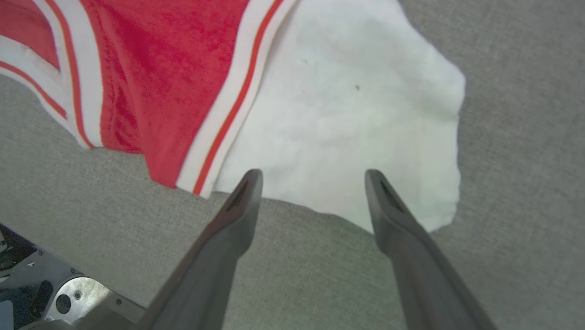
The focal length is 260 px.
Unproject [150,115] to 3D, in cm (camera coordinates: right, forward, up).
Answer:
(-7.3, 13.5, 2.5)

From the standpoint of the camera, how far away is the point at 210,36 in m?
0.132

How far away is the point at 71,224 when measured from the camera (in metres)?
0.153

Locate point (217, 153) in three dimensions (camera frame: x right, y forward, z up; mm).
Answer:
(-38, 132, 6)

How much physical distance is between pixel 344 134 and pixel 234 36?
2.92 inches

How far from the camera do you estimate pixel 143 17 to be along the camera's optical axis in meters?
0.135

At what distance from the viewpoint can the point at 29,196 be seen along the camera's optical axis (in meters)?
0.153

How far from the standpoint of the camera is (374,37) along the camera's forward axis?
0.119 meters

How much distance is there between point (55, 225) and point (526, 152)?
0.266 metres

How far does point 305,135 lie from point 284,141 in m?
0.011

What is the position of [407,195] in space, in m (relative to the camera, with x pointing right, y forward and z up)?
(0.058, 0.126, -0.015)

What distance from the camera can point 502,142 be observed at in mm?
122

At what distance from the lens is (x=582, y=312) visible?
0.121 meters

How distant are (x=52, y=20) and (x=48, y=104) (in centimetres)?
4.6

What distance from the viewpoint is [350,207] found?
0.428ft

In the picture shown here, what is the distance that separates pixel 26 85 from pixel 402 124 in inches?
8.30

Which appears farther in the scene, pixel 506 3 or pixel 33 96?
pixel 33 96

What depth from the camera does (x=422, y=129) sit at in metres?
0.124

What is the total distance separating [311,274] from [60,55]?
17.8 cm
